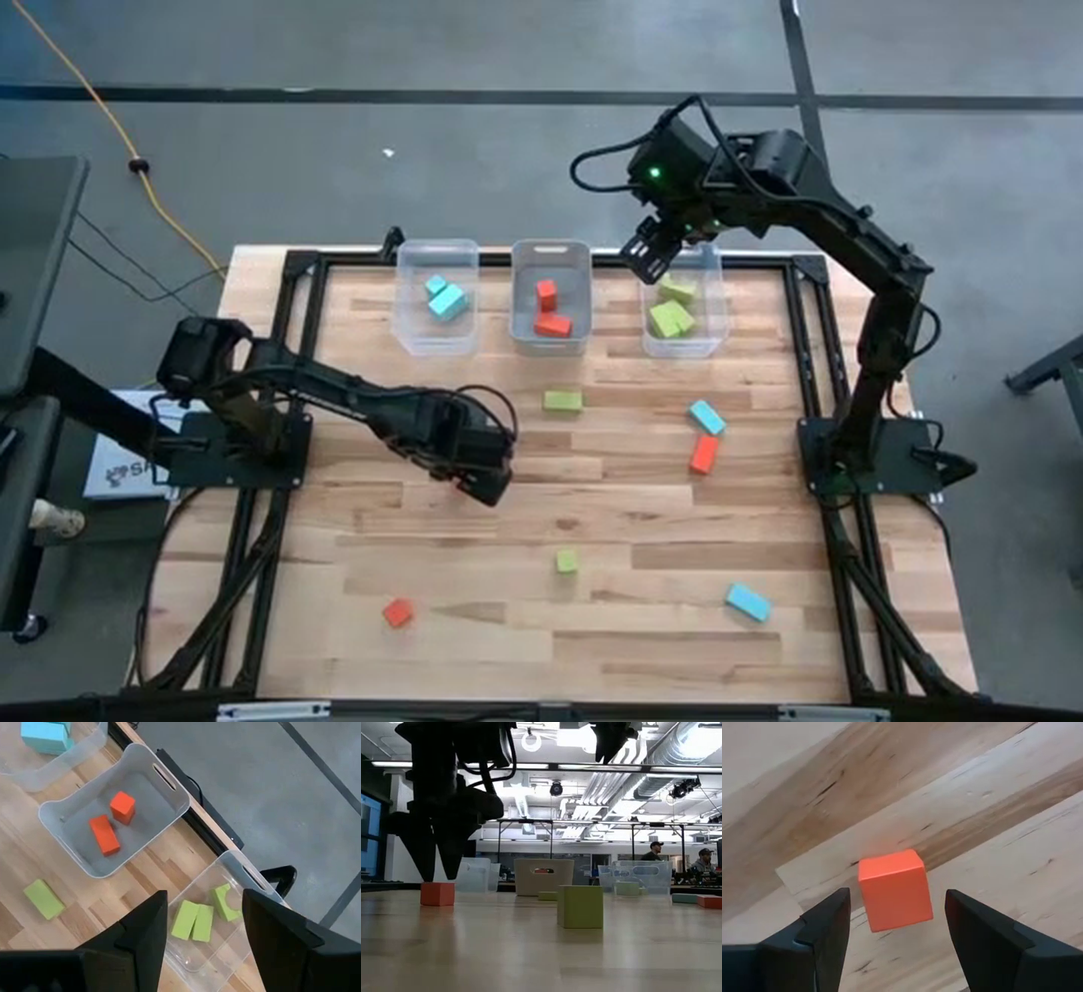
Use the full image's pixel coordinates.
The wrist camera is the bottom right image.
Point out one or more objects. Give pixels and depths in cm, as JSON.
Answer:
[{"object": "red-orange cube", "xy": [894, 889], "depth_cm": 10.9}]

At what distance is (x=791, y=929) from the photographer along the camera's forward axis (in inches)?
2.61

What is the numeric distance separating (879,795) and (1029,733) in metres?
0.081

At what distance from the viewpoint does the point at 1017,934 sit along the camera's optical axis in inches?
2.71

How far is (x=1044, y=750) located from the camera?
131 mm

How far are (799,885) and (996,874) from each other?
11.1 centimetres

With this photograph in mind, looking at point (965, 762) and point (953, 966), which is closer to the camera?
point (965, 762)

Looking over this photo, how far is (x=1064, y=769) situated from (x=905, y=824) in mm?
89

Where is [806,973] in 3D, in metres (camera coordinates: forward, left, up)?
(0.057, 0.023, -0.028)

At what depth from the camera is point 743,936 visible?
130mm

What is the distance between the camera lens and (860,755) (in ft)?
0.385

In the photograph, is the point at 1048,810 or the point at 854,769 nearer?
the point at 854,769

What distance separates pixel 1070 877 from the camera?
152 mm

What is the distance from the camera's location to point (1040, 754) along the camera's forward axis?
13.1 centimetres

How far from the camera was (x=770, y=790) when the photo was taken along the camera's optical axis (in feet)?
0.372

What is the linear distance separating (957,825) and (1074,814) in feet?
0.220

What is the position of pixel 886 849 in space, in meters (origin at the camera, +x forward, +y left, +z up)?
(0.131, 0.009, 0.004)

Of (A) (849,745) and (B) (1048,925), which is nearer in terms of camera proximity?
(A) (849,745)
